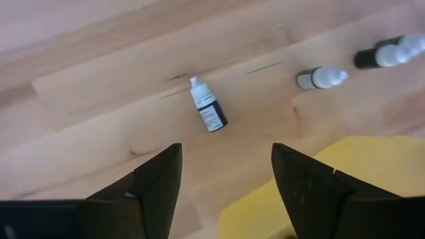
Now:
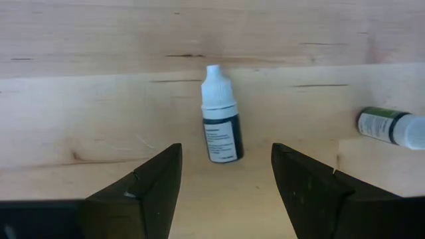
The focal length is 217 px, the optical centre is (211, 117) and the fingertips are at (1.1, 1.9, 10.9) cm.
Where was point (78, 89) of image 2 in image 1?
[124, 114]
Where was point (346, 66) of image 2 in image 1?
[277, 50]
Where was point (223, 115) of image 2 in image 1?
[207, 103]
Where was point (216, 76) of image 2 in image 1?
[196, 82]
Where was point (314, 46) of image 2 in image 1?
[252, 46]
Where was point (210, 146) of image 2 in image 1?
[206, 123]
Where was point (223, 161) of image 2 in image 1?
[215, 129]
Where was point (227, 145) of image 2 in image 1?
[214, 119]
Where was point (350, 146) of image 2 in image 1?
[300, 99]
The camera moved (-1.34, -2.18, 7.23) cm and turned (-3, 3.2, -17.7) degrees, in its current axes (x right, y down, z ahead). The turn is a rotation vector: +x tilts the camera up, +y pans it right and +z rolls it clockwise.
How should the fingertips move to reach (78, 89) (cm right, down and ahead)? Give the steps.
Same point in image 1: (124, 114)
Lens distortion: small
With the camera's turn undone = (124, 114) rotated by (3, -3.2, 17.7) degrees = (116, 74)
Disparity in x = 116 - 78 = 38 px
Pixels from centre = 116 - 211 = -95 px
Depth = (focal length * move right - pixels from centre * move ahead) / disparity = (217 * (-1.34) - (-95) * 7.23) / 38 = (-290.78 - (-686.85)) / 38 = 396.07 / 38 = 10.4 cm
Right of the camera = (x - centre x) * depth / focal length = (78 - 211) * 10.4 / 217 = -6.4 cm
Down from the camera = (y - centre y) * depth / focal length = (89 - 117) * 10.4 / 217 = -1.3 cm
From the fingertips = (right, down, depth) - fingertips = (-6.4, -1.3, 10.4) - (1.1, 1.9, 10.9) = (-7.5, -3.2, -0.5) cm
Between the fingers? no
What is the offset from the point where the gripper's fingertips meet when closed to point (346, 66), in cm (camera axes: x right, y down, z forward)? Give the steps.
Same point in image 1: (277, 50)
Lens distortion: small
With the camera's turn undone = (277, 50) rotated by (3, -3.2, 17.7) degrees = (284, 60)
Disparity in x = 284 - 346 = -62 px
Pixels from centre = 284 - 211 = 73 px
Depth = (focal length * move right - pixels from centre * move ahead) / disparity = (217 * (-1.34) - 73 * 7.23) / (-62) = (-290.78 - 527.79) / (-62) = -818.57 / (-62) = 13.2 cm
Right of the camera: about 8.4 cm
Down from the camera: about -3.1 cm
From the fingertips = (right, down, depth) - fingertips = (8.4, -3.1, 13.2) - (1.1, 1.9, 10.9) = (7.3, -5.0, 2.3) cm
Between the fingers? no
